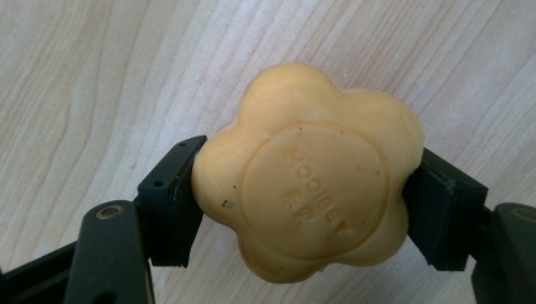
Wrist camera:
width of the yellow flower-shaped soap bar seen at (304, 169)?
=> 5.5cm.
